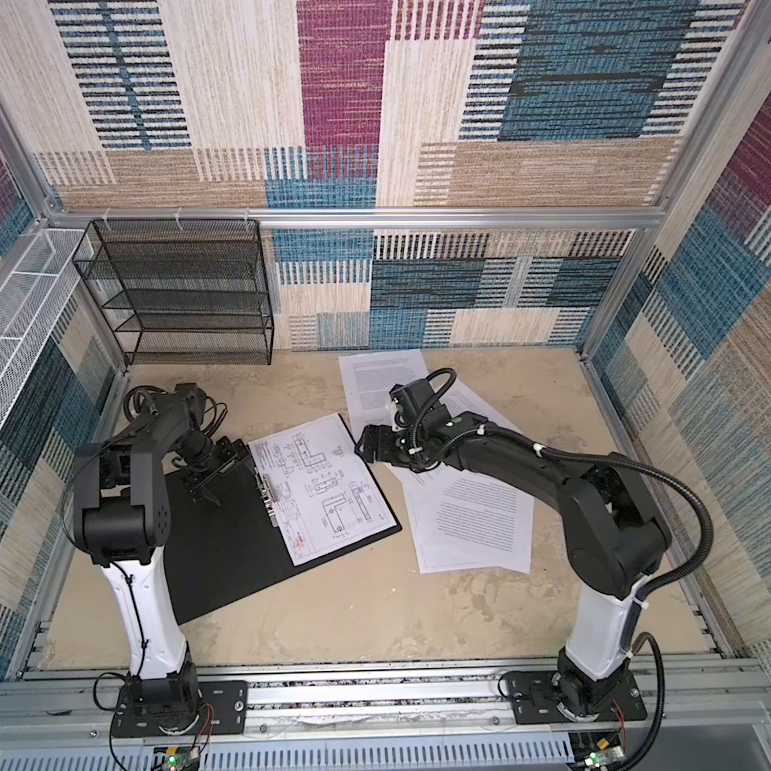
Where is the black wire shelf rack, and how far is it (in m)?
(172, 292), 1.131 m
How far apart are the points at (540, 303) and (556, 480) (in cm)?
75.5
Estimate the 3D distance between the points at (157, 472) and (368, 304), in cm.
73.5
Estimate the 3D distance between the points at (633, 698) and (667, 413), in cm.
53.4
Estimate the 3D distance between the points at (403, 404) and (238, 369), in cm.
56.9
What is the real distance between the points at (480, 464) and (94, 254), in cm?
81.7
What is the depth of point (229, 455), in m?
0.898
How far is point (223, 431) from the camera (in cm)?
108.7
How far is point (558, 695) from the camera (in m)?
0.740
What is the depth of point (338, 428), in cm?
108.0
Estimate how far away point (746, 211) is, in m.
0.777
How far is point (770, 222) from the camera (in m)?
0.736
